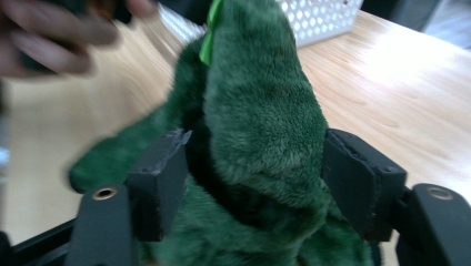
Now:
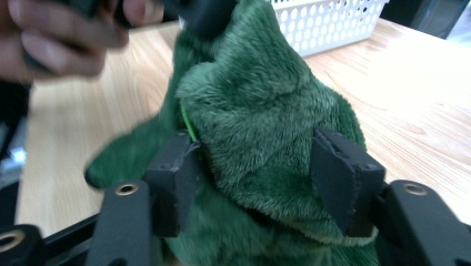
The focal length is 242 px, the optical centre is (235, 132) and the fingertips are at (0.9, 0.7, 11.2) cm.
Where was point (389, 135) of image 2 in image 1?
[366, 129]
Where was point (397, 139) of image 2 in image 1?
[373, 132]
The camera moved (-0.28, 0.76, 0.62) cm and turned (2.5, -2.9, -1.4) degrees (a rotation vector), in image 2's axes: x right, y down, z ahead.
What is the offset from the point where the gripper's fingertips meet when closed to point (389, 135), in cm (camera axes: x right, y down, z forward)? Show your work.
Match in image 1: (366, 129)
Lens distortion: small
Corrected for the turn = (366, 129) rotated by (-2.5, 2.9, 1.4) degrees = (382, 143)
Parallax in y = 143 - 135 = 8 px, too small to triangulate
Estimated depth ≈ 23.6 cm
Right of the camera ≈ 15.2 cm
Down from the camera ≈ 0.3 cm
From the fingertips = (right, down, depth) - fingertips = (15.2, 0.3, 23.6) - (0.9, 0.7, 11.2) = (14.3, -0.4, 12.4) cm
Between the fingers? no
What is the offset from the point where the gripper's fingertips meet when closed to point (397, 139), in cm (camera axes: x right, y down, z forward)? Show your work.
Match in image 1: (373, 132)
Lens distortion: small
Corrected for the turn = (373, 132) rotated by (-2.5, 2.9, 1.4) degrees = (390, 146)
Parallax in x = 390 - 397 = -7 px, too small to triangulate
Estimated depth ≈ 23.2 cm
Right of the camera ≈ 15.7 cm
Down from the camera ≈ 0.6 cm
From the fingertips = (right, down, depth) - fingertips = (15.7, 0.6, 23.2) - (0.9, 0.7, 11.2) = (14.8, -0.1, 12.0) cm
Between the fingers? no
